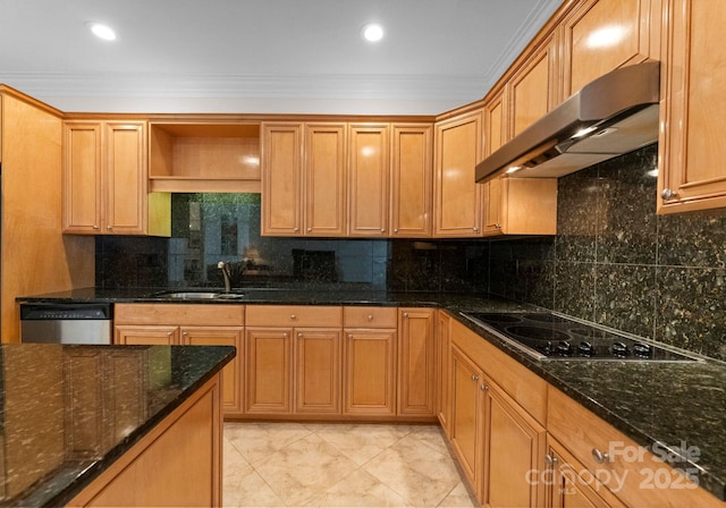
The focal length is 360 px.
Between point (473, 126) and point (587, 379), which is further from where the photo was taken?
point (473, 126)

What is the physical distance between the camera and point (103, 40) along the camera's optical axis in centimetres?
249

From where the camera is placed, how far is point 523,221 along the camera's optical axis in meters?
2.15

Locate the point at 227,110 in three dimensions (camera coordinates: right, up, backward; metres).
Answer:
(-1.17, 1.24, -3.08)

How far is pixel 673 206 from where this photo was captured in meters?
1.02

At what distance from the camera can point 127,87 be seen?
305 cm

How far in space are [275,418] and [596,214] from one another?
246 centimetres

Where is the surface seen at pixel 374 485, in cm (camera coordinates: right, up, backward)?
(7, -127, -194)

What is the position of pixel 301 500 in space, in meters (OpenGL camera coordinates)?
(-0.32, -1.27, -1.83)

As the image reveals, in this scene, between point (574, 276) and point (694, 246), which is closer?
point (694, 246)

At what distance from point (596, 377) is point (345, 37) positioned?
7.94 feet

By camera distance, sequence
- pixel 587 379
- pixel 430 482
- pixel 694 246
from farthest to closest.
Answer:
pixel 430 482 > pixel 694 246 > pixel 587 379

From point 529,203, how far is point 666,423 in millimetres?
1582

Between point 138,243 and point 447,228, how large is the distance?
2714 millimetres

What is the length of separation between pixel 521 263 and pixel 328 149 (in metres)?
1.70

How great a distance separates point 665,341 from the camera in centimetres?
141

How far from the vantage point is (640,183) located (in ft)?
5.09

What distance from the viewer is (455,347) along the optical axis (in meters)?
2.13

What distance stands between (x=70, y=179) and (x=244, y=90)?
61.7 inches

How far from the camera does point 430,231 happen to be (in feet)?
9.28

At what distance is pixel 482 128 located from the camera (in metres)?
2.48

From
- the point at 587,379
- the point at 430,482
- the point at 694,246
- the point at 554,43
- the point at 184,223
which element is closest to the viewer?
the point at 587,379
